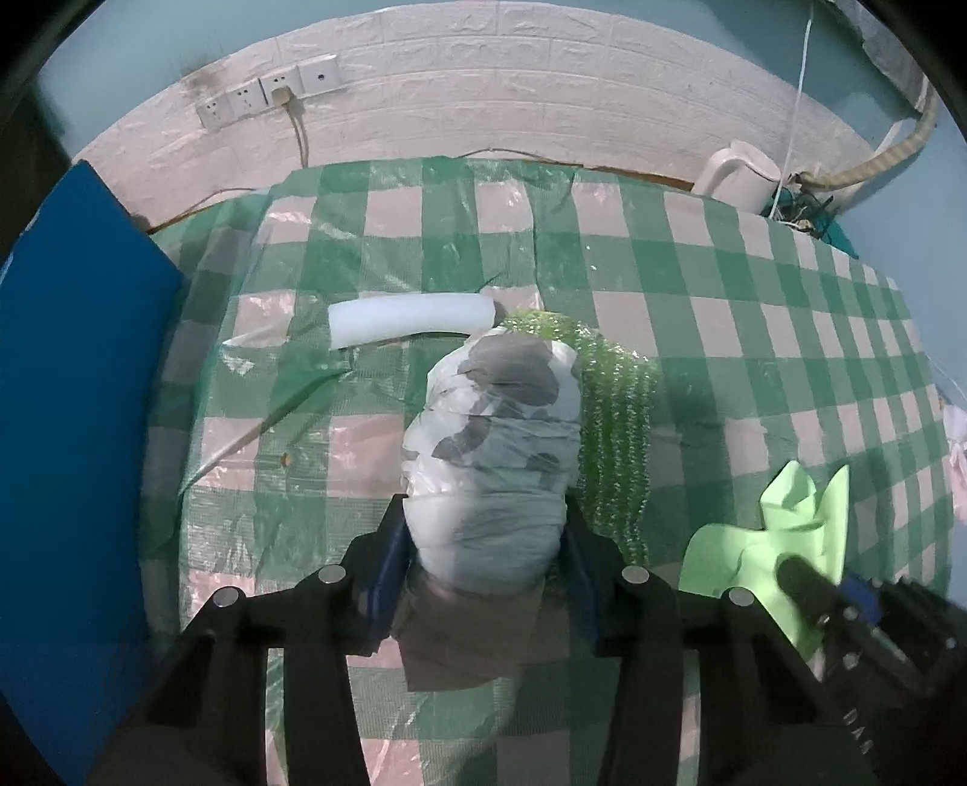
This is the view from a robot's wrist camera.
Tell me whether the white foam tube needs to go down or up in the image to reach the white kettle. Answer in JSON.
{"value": "up"}
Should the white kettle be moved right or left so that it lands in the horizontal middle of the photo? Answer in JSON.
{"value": "left"}
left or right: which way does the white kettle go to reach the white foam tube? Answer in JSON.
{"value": "left"}
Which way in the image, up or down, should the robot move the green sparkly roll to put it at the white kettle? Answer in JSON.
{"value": "up"}
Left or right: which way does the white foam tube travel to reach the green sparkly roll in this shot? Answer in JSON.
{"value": "right"}
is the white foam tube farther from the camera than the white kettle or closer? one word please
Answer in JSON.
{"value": "closer"}
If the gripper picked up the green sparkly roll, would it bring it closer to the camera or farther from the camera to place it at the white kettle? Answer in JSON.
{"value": "farther"}
